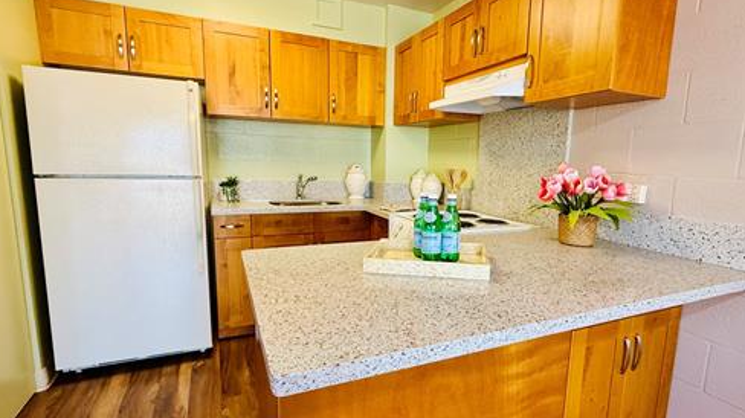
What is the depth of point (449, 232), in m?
1.310
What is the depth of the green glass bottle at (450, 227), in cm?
134.2
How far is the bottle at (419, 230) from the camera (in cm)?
139.7
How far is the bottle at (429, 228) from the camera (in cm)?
134.4
